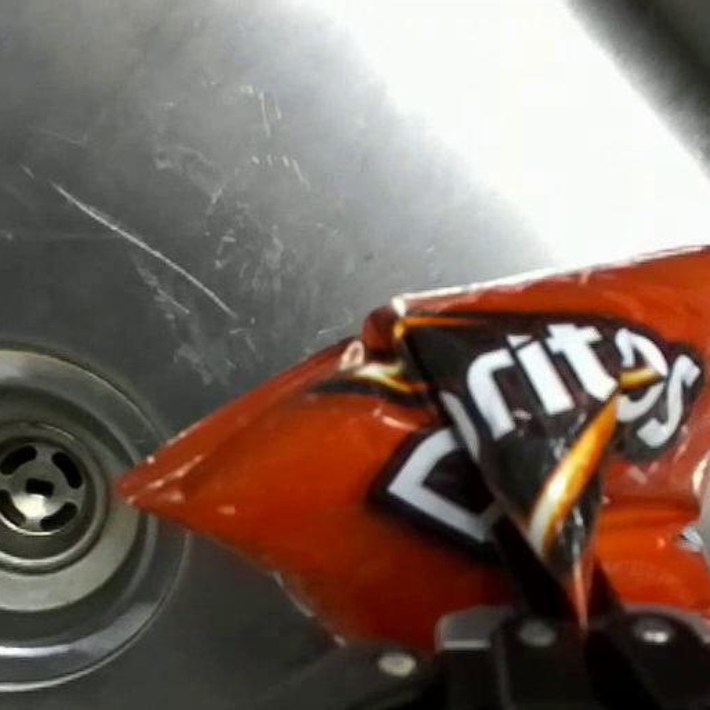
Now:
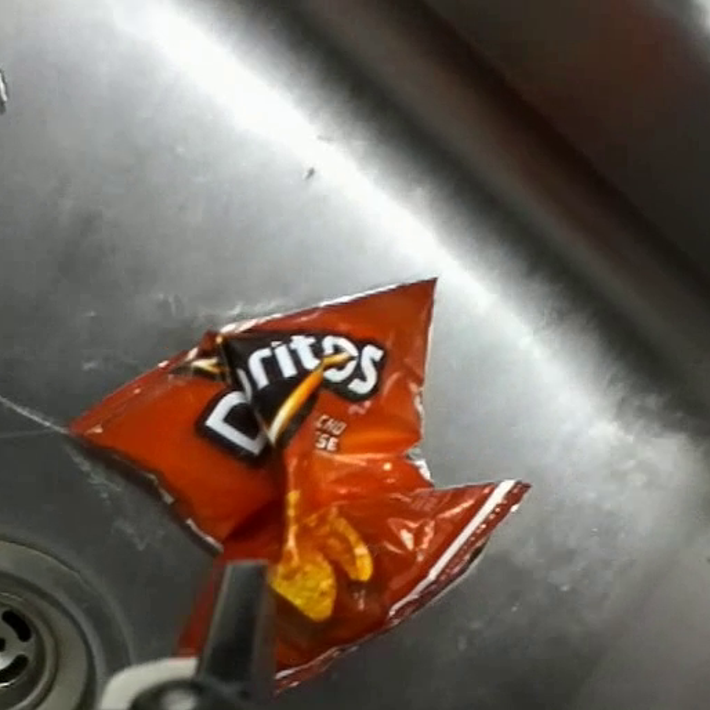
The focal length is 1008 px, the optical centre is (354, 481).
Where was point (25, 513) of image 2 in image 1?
[83, 328]
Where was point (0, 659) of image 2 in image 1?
[47, 505]
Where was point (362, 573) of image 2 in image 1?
hidden
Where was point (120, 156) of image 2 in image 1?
out of view
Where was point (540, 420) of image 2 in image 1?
hidden
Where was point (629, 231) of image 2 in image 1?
out of view
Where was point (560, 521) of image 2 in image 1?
hidden
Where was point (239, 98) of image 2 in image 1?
out of view
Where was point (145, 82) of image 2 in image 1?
out of view
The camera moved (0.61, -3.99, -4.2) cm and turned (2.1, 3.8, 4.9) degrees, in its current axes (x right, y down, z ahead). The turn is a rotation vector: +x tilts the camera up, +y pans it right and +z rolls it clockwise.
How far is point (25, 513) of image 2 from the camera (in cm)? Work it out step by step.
In image 1: (83, 328)
Lens distortion: small
With the camera's turn undone = (83, 328) rotated by (-2.1, -3.8, -4.9) degrees = (1, 390)
Parallax in y = 390 − 513 = -123 px
Pixels from centre = 390 − 481 = -91 px
Depth = (focal length × move down − pixels from centre × move ahead) ÷ parallax = (1008 × (-3.99) − (-91) × (-4.2)) ÷ (-123) = (-4021.92 − 382.2) ÷ (-123) = -4404.12 ÷ (-123) = 35.8 cm
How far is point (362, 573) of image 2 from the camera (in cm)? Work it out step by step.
In image 1: hidden, so can't triangulate
Estimated depth ≈ 29.7 cm
